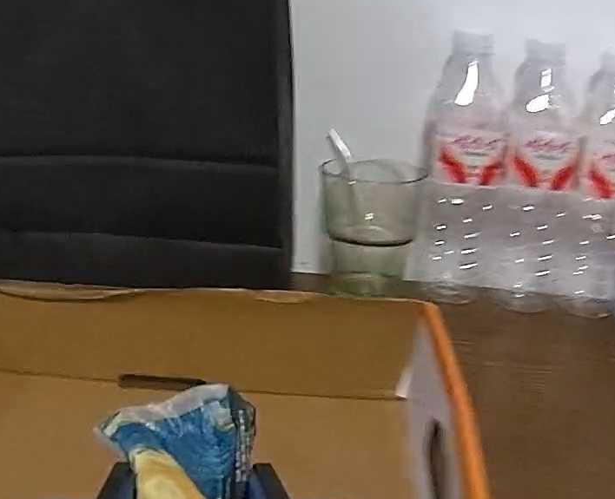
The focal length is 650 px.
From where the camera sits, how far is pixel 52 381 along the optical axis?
0.396 m

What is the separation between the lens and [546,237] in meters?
0.514

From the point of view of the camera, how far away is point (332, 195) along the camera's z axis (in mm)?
510

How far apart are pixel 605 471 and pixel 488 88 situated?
0.962 ft

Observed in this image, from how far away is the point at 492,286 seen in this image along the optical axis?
54.7 centimetres

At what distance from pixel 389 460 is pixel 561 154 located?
28.2cm

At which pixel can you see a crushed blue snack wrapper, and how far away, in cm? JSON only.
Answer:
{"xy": [191, 482], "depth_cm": 11.8}

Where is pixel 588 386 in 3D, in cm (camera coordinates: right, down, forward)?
(20.5, 9.1, 42.7)

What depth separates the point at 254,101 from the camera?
43.2cm

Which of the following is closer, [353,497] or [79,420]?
[353,497]

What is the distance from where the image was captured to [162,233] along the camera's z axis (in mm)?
477

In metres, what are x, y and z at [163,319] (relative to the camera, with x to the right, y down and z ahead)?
(-0.087, 0.043, 0.385)

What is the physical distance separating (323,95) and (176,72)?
14.9cm

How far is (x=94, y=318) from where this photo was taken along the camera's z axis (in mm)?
386

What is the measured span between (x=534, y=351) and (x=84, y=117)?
0.380 m

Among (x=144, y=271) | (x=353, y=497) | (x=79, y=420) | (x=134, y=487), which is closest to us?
(x=134, y=487)

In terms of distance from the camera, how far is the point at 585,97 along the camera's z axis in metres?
0.499

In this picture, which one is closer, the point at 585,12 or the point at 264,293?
the point at 264,293
